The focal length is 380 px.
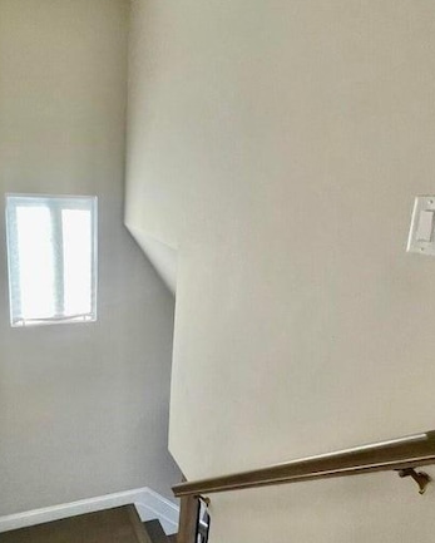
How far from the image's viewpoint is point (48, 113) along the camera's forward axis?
8.25 ft

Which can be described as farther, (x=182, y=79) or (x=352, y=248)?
(x=182, y=79)

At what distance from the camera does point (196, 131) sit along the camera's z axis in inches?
69.6

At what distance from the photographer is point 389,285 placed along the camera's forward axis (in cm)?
98

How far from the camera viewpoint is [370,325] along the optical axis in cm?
104

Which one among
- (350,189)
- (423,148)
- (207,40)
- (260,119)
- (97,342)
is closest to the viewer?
(423,148)

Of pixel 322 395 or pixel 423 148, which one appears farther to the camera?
pixel 322 395

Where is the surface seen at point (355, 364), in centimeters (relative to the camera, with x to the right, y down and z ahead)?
(35, 24, 109)

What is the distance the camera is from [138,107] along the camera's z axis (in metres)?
2.52

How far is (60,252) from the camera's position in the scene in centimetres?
283

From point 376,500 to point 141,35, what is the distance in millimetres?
2737

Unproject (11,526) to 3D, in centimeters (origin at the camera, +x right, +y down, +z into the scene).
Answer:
(-178, 218, 303)

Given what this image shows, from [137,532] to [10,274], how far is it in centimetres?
252

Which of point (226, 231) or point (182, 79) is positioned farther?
point (182, 79)

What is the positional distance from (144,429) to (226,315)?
2371 millimetres

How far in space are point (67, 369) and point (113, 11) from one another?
2.77 metres

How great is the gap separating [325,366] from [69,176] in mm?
2295

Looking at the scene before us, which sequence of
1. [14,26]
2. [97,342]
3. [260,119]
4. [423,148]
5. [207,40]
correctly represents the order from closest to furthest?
1. [423,148]
2. [260,119]
3. [207,40]
4. [14,26]
5. [97,342]

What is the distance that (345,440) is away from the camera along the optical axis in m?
1.14

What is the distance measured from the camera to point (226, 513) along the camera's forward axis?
5.89ft

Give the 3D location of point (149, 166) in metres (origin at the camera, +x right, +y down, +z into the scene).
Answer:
(-0.45, -0.67, 2.34)

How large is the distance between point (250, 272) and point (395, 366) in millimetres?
601

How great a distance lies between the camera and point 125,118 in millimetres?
2785
